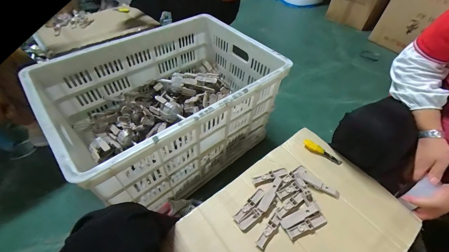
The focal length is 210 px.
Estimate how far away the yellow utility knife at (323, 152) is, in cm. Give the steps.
Edge pixels: (303, 141), (341, 164)
True span parallel to the image plane ≈ 12.5 cm
Span in the image = √((341 − 303)² + (164 − 141)²) = 44 px
Distance = focal length × true span ÷ span in the image = 210 × 12.5 ÷ 44 = 59.7 cm
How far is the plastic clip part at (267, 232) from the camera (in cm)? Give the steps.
Edge pixels: (278, 216), (259, 248)
True span parallel to the image plane ≈ 7.8 cm
Span in the image = √((278 − 259)² + (248 − 216)²) = 37 px
Distance = focal length × true span ÷ span in the image = 210 × 7.8 ÷ 37 = 44.3 cm
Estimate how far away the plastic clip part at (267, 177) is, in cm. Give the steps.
Edge pixels: (252, 181), (287, 171)
True span parallel to the image plane ≈ 9.3 cm
Span in the image = √((287 − 252)² + (181 − 171)²) = 36 px
Distance = focal length × true span ÷ span in the image = 210 × 9.3 ÷ 36 = 54.3 cm
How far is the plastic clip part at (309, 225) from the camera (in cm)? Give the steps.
Edge pixels: (288, 235), (324, 217)
True span parallel to the image plane ≈ 8.8 cm
Span in the image = √((324 − 288)² + (235 − 217)²) = 40 px
Distance = focal length × true span ÷ span in the image = 210 × 8.8 ÷ 40 = 46.2 cm
